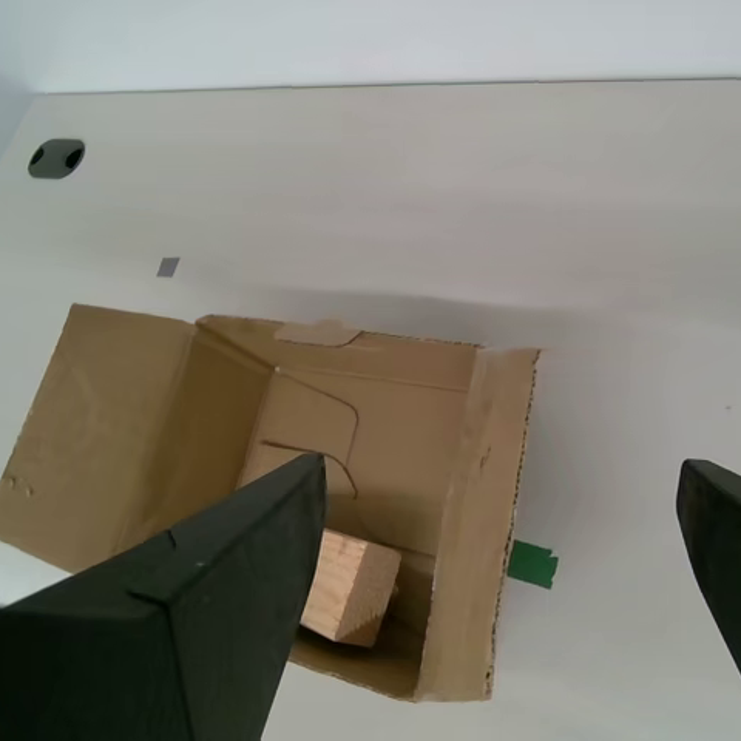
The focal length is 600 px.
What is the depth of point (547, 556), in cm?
41.4
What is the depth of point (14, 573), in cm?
56.3
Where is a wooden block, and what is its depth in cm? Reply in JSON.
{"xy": [355, 570], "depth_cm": 36.2}
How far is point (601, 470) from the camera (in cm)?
42.3
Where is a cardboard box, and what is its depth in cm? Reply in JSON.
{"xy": [156, 412], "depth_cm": 41.9}
